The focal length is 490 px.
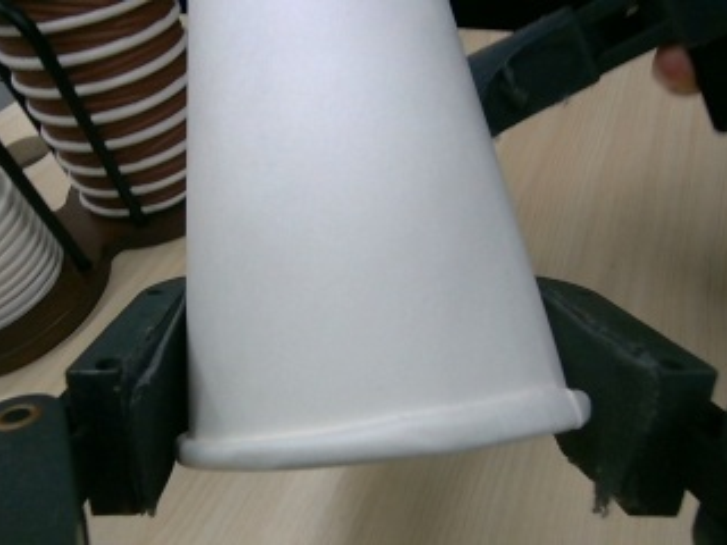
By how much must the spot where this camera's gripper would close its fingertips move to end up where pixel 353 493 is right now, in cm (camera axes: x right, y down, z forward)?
(-0.4, 6.8, 5.4)

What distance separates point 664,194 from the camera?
0.254m

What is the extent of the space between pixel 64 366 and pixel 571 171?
27.1 cm

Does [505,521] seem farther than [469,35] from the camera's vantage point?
No

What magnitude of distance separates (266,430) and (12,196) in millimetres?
212

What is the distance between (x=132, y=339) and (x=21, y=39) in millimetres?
190

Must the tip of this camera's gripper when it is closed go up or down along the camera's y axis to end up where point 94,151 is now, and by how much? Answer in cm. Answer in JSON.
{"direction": "up", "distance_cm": 6.5}

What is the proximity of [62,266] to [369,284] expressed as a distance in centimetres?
23.2

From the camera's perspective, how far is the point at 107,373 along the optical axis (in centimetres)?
6.4

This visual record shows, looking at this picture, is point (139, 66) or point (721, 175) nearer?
point (139, 66)

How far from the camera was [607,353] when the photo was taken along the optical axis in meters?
0.070

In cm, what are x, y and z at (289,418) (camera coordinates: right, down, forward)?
(-1.0, 1.9, 6.5)

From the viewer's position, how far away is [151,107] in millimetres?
225

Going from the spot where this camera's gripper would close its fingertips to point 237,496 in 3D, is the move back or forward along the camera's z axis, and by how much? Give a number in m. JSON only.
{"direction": "forward", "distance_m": 0.056}

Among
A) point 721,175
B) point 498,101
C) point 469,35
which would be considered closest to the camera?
point 498,101

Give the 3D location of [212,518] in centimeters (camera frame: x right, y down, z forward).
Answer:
(-5.2, 8.5, 16.5)

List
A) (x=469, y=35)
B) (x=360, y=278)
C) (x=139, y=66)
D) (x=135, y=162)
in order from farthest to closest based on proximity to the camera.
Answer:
(x=469, y=35) > (x=135, y=162) > (x=139, y=66) > (x=360, y=278)

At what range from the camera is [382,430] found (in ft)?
0.203

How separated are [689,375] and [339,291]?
1.67 inches

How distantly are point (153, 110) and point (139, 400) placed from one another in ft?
0.657

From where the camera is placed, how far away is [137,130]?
0.228 meters

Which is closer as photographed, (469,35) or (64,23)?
(64,23)

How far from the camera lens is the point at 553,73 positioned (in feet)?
0.474

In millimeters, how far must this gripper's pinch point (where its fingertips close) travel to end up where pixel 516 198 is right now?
174

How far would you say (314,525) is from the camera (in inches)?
6.37

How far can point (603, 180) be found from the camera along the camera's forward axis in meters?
0.265

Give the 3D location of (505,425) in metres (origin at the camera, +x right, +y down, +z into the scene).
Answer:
(0.018, 0.019, 0.063)
